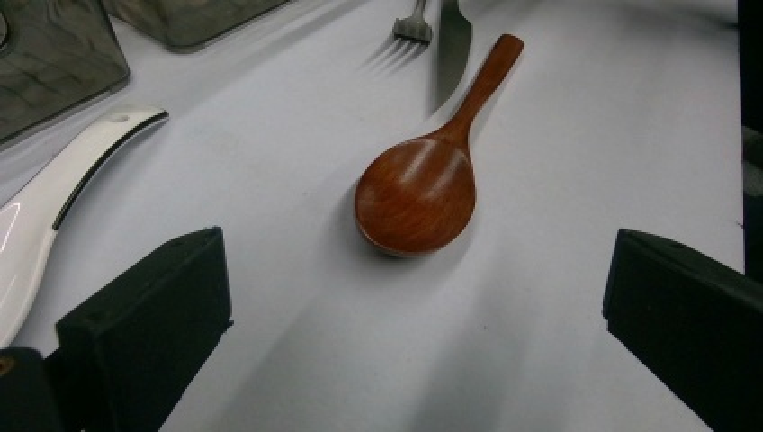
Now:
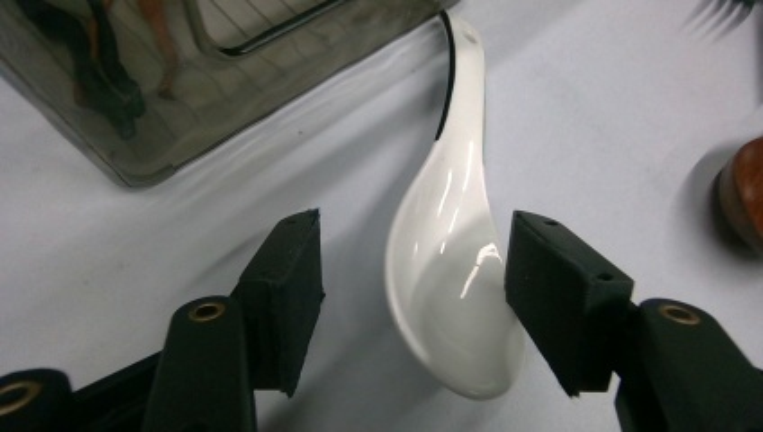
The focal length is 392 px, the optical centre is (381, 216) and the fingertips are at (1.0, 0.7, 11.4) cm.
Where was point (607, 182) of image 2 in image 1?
[256, 214]
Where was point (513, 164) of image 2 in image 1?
[150, 219]
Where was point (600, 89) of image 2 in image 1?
[264, 132]
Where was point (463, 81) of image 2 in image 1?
[65, 157]
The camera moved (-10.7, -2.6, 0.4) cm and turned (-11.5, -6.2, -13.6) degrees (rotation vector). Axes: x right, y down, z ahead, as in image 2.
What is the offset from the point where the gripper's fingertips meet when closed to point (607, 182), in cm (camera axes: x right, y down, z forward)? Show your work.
Same point in image 1: (256, 214)
Lens distortion: small
With the camera's turn undone = (256, 214) rotated by (11.5, 6.2, 13.6) degrees = (312, 111)
Disparity in x = 312 - 607 = -295 px
Pixels from centre = 312 - 381 = -69 px
Depth = (focal length × move right - pixels from centre × move ahead) / disparity = (392 × (-10.7) - (-69) × 0.4) / (-295) = (-4194.4 - (-27.6)) / (-295) = -4166.8 / (-295) = 14.1 cm
Right of the camera = (x - centre x) × depth / focal length = (607 - 381) × 14.1 / 392 = 8.1 cm
Down from the camera = (y - centre y) × depth / focal length = (182 - 216) × 14.1 / 392 = -1.2 cm
Offset = (right, down, depth) - fingertips = (8.1, -1.2, 14.1) - (1.0, 0.7, 11.4) = (7.1, -1.9, 2.7) cm
Between the fingers? no
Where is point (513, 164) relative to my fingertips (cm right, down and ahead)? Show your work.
Same point in image 1: (150, 219)
Lens distortion: small
With the camera's turn undone = (150, 219) rotated by (11.5, 6.2, 13.6) degrees = (212, 93)
Disparity in x = 212 - 513 = -301 px
Pixels from centre = 212 - 381 = -169 px
Depth = (focal length × move right - pixels from centre × move ahead) / disparity = (392 × (-10.7) - (-169) × 0.4) / (-301) = (-4194.4 - (-67.6)) / (-301) = -4126.8 / (-301) = 13.7 cm
Right of the camera = (x - centre x) × depth / focal length = (513 - 381) × 13.7 / 392 = 4.6 cm
Down from the camera = (y - centre y) × depth / focal length = (164 - 216) × 13.7 / 392 = -1.8 cm
Offset = (right, down, depth) - fingertips = (4.6, -1.8, 13.7) - (1.0, 0.7, 11.4) = (3.6, -2.5, 2.3) cm
Between the fingers? no
